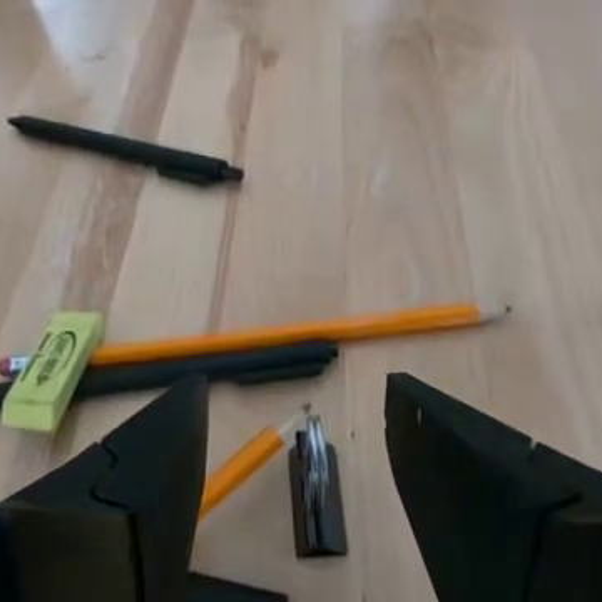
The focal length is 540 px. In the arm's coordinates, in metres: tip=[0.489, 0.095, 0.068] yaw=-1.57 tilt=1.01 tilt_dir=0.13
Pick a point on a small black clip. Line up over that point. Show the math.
Small black clip: at (315, 485)
Going straight down, the gripper lands at: (313, 486)
Gap right in the picture ≈ 0.001 m
Gap up in the picture ≈ 0.000 m
Picture right, in the arm's axes = (cos(yaw), sin(yaw)) = (cos(-1.57), sin(-1.57)) = (0.001, -1.000)
Picture up, in the arm's axes = (-sin(yaw), cos(yaw)) = (1.000, 0.001)
Move = gap right × picture right + gap up × picture up = 0.001 × (0.001, -1.000) + 0.000 × (1.000, 0.001) = (0.000, -0.001) m
Goal = tip + move = (0.489, 0.095) + (0.000, -0.001) = (0.489, 0.094) m
Length of the move = √(0.000² + (-0.001)²) = 0.001 m
Lined up before the move (within 0.02 m)? 0.001 < 0.02, so yes
